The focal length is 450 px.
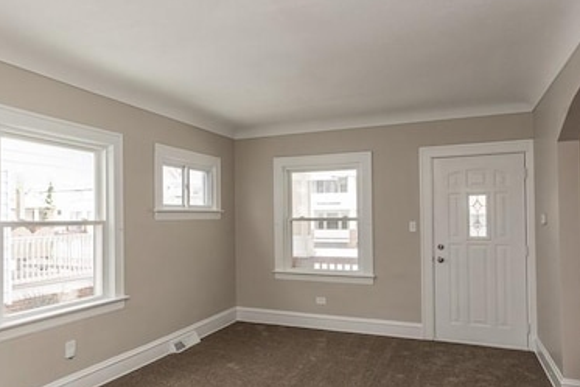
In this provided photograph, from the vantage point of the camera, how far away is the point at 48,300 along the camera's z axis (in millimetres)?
3144

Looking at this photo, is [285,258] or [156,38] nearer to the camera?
[156,38]

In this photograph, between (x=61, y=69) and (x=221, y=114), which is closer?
(x=61, y=69)

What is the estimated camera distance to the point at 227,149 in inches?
217

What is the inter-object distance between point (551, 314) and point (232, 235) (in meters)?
3.41

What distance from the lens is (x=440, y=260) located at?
188 inches

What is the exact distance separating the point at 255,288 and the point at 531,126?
3430 mm

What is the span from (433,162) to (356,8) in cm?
273

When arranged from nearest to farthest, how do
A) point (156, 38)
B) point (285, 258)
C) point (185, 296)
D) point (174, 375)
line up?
point (156, 38) → point (174, 375) → point (185, 296) → point (285, 258)

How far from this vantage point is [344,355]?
4207mm

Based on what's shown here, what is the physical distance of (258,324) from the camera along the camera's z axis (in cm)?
537

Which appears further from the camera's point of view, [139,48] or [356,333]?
[356,333]

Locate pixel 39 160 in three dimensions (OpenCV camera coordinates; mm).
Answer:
(-1779, -227, 3125)

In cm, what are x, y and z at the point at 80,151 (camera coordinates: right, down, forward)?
(-165, -32, 347)

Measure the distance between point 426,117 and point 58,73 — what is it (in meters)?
3.51

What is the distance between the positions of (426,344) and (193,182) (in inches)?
118

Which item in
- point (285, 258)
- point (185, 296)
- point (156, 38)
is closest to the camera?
point (156, 38)

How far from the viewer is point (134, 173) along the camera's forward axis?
393 cm

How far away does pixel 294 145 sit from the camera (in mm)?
5372

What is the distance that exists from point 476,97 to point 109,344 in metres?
3.89

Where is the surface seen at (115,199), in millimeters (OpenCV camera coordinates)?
(-1453, 57, 3682)

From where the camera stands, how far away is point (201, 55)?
3.10 metres

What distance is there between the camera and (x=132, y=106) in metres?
3.94
